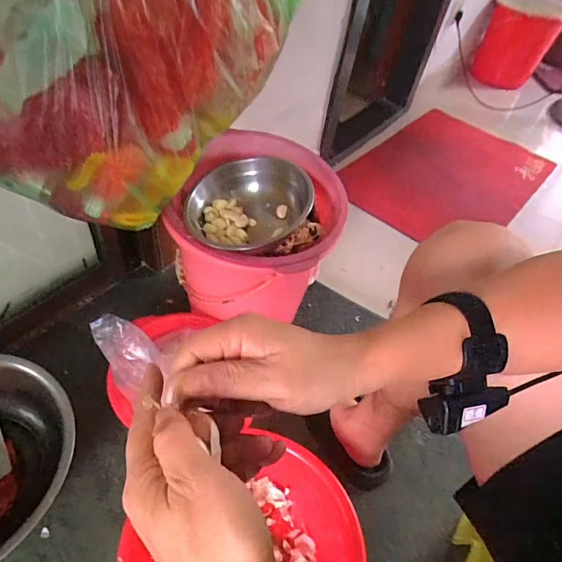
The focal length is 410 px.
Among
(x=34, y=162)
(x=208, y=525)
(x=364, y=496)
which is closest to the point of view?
(x=208, y=525)

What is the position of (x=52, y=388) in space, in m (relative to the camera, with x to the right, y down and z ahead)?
(-0.415, 0.194, 0.696)

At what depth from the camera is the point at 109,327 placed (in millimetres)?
564

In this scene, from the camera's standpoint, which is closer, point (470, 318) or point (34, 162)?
point (470, 318)

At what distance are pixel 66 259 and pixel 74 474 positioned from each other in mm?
445

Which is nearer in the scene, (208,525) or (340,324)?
(208,525)

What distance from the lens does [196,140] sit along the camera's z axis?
62.5 centimetres

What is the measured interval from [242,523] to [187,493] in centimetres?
3.0

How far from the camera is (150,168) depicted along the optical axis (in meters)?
0.58

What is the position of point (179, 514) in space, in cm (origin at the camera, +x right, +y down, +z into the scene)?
(-5.0, 11.4, 18.8)

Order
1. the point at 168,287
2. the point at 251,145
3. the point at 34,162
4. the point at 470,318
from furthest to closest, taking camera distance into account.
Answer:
the point at 168,287
the point at 251,145
the point at 34,162
the point at 470,318

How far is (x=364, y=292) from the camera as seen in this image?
1250 millimetres

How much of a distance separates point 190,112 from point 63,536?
0.69m

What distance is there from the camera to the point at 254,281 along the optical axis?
70.1 centimetres

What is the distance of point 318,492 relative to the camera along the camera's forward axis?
28.59 inches

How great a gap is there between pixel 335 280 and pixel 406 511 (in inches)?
25.04

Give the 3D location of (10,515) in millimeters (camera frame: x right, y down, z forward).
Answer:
(-430, 372, 590)

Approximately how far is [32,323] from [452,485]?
36.53 inches

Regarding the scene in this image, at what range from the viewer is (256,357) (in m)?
0.26

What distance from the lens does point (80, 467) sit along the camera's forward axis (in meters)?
0.69

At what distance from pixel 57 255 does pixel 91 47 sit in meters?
0.51

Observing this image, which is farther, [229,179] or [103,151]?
[229,179]

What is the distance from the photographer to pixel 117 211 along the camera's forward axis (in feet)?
1.91
